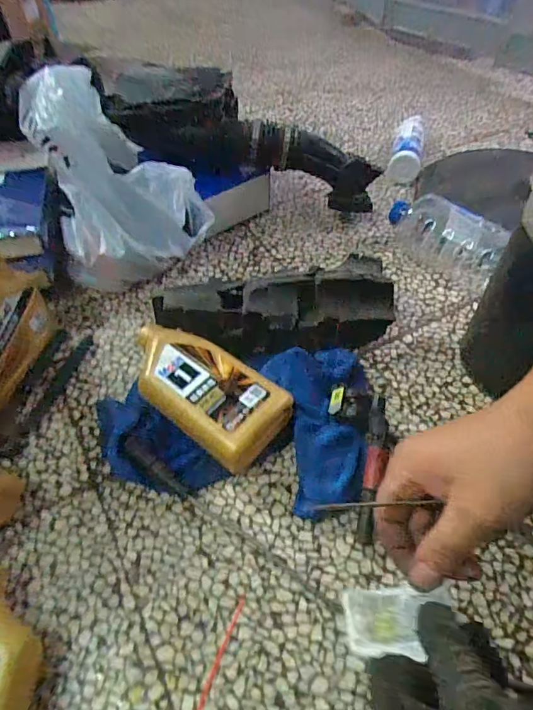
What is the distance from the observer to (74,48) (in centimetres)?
145.1

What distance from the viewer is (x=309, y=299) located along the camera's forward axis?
61.6 cm

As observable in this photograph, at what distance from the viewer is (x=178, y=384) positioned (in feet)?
1.753

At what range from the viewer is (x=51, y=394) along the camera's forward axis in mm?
604

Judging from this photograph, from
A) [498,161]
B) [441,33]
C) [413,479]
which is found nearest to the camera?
[413,479]

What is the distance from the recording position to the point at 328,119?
1.115m

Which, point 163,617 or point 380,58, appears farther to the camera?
point 380,58

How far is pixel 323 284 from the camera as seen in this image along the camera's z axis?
2.007 feet

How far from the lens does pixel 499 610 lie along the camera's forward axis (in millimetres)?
446

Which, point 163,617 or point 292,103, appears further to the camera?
point 292,103

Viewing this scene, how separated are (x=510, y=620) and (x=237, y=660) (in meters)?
0.267

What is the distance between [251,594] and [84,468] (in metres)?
0.245

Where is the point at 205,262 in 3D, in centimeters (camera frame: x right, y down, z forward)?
(-10.5, -15.8, 77.5)

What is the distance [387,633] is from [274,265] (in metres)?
0.605

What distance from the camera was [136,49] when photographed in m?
1.552

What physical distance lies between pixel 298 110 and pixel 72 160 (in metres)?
0.718

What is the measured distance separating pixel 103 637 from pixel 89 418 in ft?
0.830

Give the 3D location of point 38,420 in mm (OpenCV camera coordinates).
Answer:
(-293, 84, 582)

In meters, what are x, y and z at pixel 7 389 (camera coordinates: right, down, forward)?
(-0.324, 0.044, 0.566)

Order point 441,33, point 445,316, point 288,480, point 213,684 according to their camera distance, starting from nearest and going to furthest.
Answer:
point 213,684 → point 288,480 → point 445,316 → point 441,33

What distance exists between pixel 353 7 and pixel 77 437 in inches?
73.58

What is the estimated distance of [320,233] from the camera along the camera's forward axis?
829 mm

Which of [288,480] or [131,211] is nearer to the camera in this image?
[288,480]
